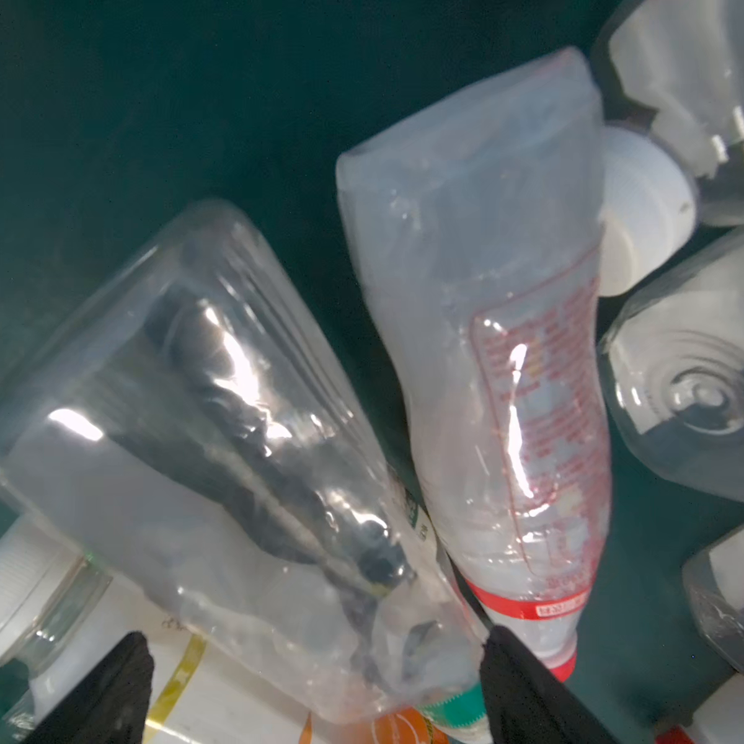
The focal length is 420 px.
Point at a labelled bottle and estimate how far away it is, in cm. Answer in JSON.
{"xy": [472, 190], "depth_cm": 7.4}
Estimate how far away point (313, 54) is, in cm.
11.1
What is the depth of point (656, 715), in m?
0.246
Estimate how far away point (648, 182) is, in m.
0.096
